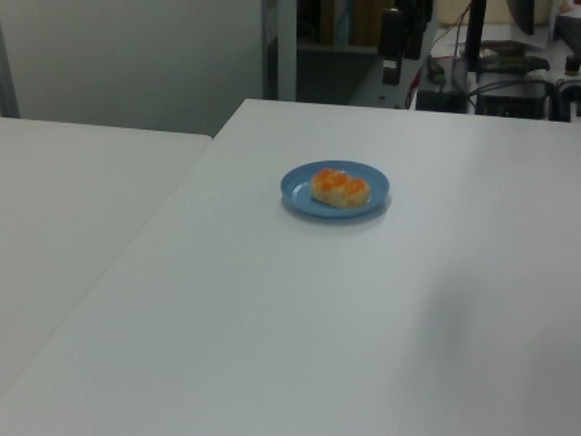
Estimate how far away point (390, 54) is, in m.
1.044
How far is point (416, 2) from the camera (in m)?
1.053
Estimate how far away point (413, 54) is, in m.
1.149
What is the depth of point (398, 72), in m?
1.078
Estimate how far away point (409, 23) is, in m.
1.055
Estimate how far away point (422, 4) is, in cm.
106.8
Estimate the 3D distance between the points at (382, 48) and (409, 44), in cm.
12.2
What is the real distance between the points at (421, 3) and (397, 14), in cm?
7.6
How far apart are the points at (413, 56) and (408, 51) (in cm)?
1.1
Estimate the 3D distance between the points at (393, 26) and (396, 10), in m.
0.019
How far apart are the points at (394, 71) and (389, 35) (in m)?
0.055
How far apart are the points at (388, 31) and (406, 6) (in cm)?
4.1
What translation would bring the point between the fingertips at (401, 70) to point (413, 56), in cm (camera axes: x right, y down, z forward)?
2.4, -2.7, 2.6
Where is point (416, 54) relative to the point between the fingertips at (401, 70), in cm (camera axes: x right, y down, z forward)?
2.6, -2.9, 2.2
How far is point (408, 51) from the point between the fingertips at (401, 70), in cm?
4.5
